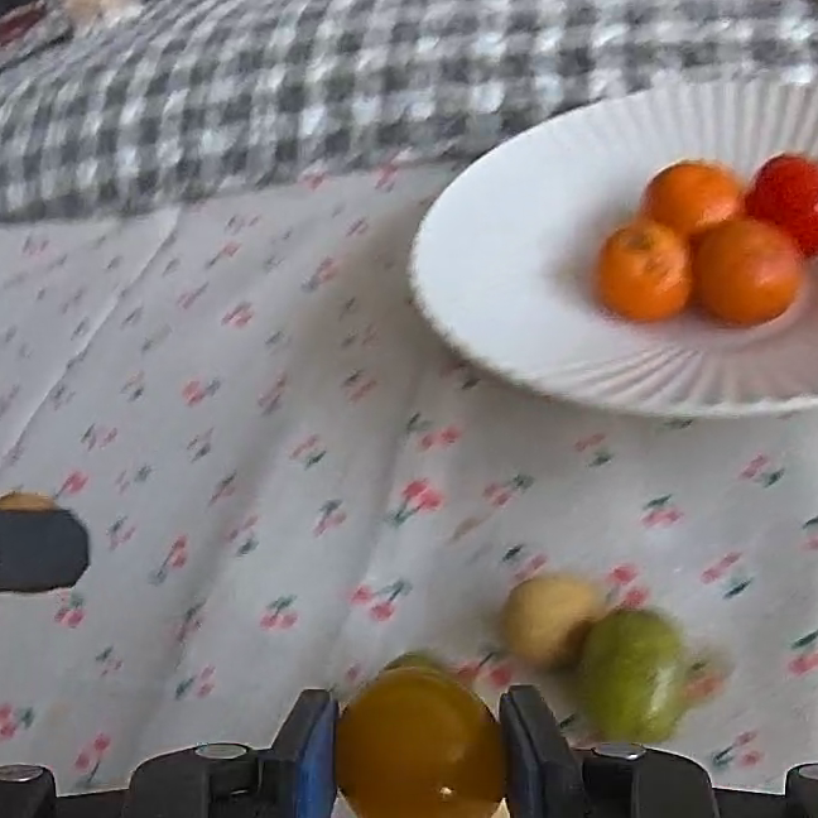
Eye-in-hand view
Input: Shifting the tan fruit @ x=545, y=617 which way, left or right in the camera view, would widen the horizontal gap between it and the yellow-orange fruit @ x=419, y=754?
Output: right
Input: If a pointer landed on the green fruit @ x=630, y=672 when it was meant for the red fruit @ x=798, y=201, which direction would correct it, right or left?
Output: right
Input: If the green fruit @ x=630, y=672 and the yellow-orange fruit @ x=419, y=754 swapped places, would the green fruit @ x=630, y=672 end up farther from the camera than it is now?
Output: no
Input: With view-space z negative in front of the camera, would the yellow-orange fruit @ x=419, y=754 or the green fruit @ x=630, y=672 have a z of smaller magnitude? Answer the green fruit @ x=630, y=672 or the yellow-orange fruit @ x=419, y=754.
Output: the yellow-orange fruit
